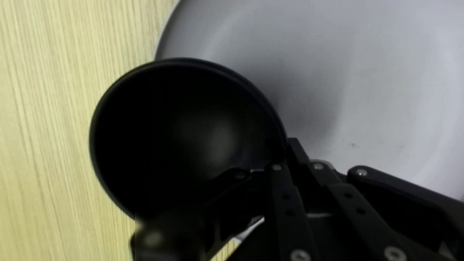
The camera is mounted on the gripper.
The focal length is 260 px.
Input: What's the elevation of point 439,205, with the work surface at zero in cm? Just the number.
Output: 12.2
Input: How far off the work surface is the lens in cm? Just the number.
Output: 21.9
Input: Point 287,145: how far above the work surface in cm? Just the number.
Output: 7.1
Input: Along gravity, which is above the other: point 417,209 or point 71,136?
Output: point 417,209
